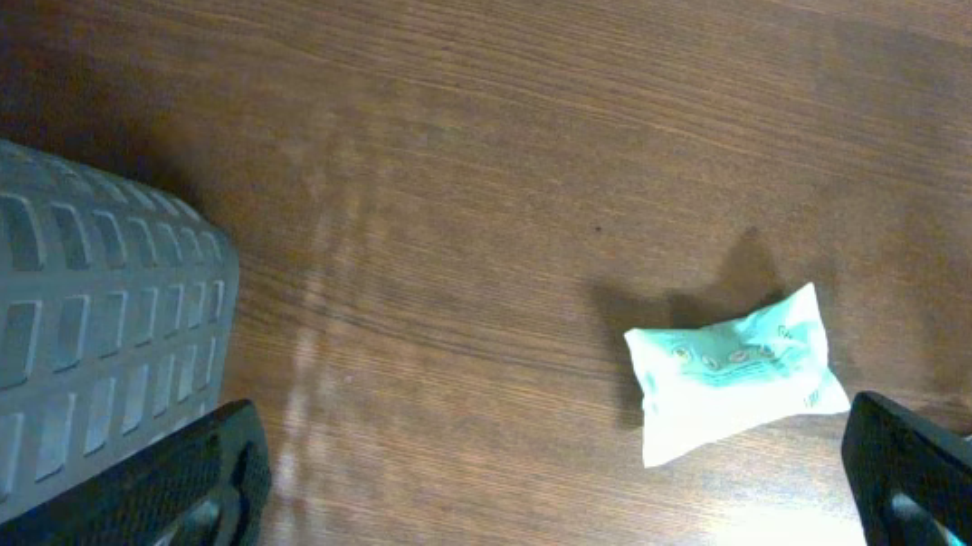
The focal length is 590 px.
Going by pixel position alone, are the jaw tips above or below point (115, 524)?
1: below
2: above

2: above

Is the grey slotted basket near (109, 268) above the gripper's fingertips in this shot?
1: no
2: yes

2: yes

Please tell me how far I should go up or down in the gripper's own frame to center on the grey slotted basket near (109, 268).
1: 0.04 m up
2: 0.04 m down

2: 0.04 m down

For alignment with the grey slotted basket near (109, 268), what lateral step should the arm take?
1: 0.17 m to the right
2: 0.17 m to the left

2: 0.17 m to the left

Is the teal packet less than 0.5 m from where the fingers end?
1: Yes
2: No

1: Yes

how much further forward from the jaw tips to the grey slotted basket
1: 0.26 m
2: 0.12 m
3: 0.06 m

2: 0.12 m

